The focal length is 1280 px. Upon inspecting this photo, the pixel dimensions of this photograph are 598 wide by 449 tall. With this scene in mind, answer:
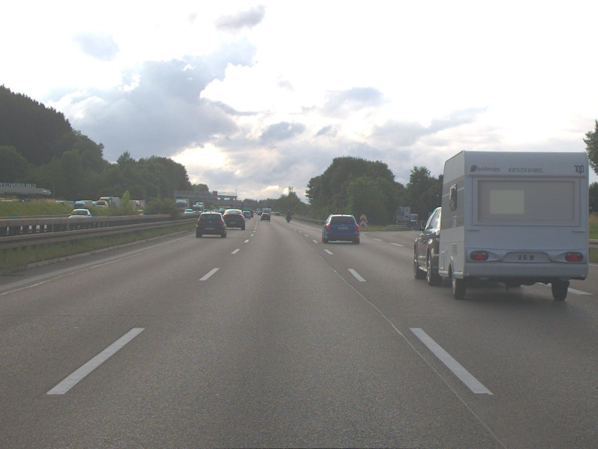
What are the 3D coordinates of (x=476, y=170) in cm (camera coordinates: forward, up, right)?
(2060, 86, 286)

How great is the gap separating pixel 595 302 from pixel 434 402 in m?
12.1

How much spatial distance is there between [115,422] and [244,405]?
1214 mm

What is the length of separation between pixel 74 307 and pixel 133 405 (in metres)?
9.98

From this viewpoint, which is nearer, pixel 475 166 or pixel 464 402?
pixel 464 402

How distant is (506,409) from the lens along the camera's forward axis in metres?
9.91

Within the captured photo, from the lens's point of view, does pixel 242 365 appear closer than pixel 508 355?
Yes

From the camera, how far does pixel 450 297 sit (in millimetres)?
22863

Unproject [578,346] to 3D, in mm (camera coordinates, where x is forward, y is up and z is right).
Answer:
(14631, -1384, 3189)

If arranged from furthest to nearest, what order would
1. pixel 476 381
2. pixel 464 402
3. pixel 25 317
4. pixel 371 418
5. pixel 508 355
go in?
pixel 25 317
pixel 508 355
pixel 476 381
pixel 464 402
pixel 371 418

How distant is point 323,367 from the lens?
12.7 m

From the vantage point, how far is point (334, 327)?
55.6 ft

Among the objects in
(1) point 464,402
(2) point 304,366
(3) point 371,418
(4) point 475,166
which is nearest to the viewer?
(3) point 371,418

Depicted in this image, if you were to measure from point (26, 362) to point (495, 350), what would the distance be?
5.11 meters

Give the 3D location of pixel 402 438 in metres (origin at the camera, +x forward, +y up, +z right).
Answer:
(8.68, -1.44, 0.70)

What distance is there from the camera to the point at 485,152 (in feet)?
64.0

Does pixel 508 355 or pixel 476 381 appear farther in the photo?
pixel 508 355

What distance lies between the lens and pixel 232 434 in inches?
344

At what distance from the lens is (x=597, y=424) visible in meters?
9.23

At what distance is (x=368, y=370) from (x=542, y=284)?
358 inches

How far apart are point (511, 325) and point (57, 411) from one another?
8866 millimetres

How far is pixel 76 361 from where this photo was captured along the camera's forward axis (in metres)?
12.9

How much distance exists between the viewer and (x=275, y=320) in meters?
18.0
